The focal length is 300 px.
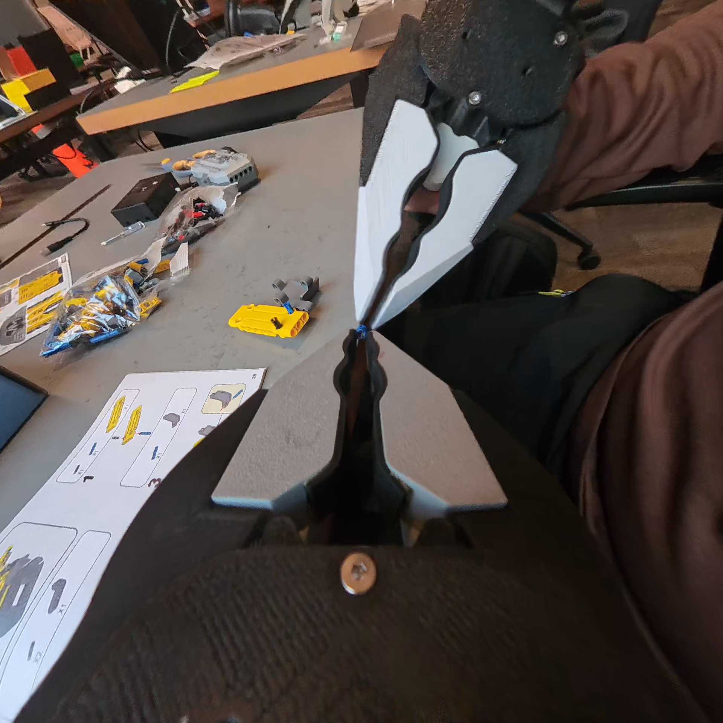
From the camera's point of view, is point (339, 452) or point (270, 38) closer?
point (339, 452)

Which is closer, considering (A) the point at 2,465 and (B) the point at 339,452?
(B) the point at 339,452

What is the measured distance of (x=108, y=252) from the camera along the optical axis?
1.332 feet

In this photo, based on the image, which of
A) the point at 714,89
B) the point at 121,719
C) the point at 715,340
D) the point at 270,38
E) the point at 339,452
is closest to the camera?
the point at 121,719

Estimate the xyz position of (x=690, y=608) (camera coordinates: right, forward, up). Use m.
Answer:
(0.147, 0.135, -0.110)

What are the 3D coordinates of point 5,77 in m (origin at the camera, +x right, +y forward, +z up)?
(-3.820, 3.251, 3.041)

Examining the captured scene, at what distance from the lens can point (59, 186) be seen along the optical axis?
3190 mm

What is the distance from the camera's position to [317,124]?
0.55m

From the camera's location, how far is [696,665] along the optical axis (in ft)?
0.44

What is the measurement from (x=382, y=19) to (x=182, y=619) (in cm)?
75.6

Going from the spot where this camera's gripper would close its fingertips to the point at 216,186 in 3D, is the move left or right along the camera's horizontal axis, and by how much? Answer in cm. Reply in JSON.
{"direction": "left", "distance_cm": 18.4}

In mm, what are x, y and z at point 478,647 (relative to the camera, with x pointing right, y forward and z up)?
(16, 42, -40)

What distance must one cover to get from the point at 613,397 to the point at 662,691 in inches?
8.40

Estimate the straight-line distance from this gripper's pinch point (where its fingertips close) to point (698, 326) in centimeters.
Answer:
20.6

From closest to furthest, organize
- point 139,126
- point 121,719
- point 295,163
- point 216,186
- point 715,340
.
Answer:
point 121,719, point 715,340, point 216,186, point 295,163, point 139,126

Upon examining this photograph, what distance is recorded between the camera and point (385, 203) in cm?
14.3

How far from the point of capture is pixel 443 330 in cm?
34.2

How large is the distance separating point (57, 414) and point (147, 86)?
91.7 cm

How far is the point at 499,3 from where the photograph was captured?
0.13 metres

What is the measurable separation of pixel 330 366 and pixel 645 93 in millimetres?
291

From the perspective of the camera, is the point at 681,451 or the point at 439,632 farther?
the point at 681,451

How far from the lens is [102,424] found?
0.723 feet

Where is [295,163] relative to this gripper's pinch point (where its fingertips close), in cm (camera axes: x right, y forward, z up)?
(-9.8, 30.0, 28.0)

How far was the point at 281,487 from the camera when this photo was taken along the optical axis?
6.7 cm

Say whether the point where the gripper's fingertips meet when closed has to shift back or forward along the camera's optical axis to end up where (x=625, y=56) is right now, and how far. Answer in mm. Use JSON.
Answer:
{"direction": "forward", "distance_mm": 53}

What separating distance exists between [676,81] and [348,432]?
0.32 metres

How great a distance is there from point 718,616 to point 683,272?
132.5 cm
